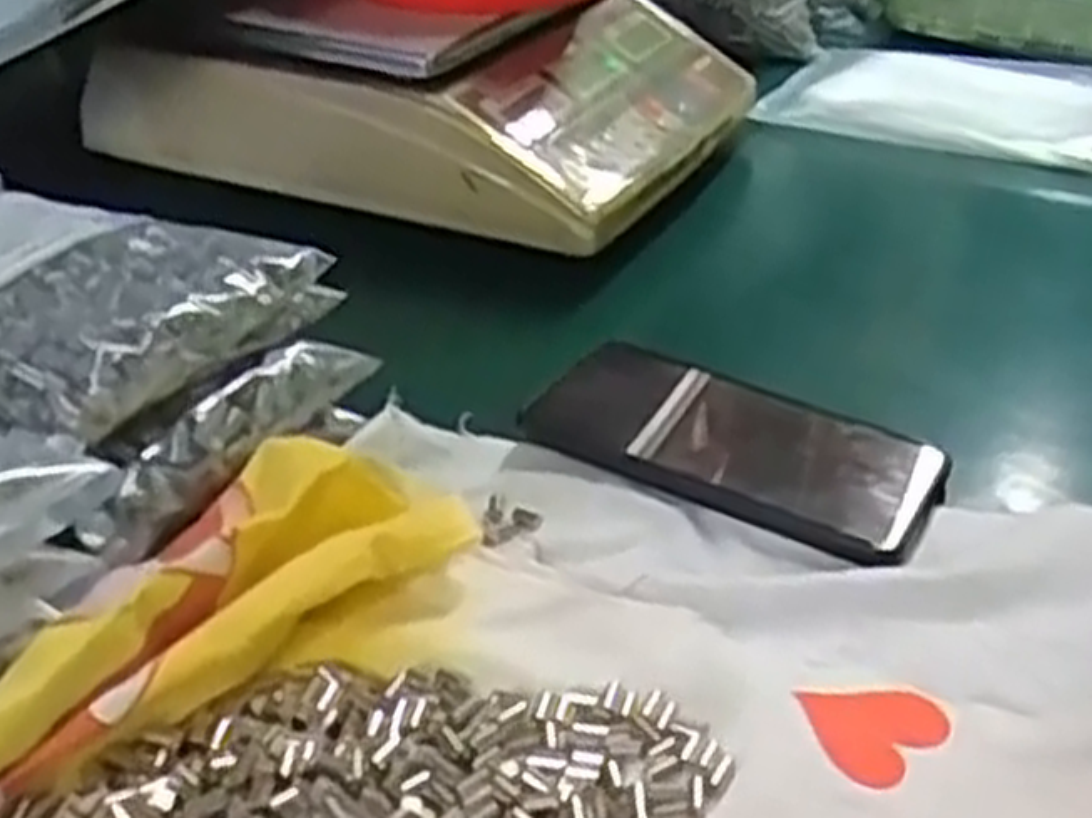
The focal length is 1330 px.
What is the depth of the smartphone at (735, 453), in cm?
53.5
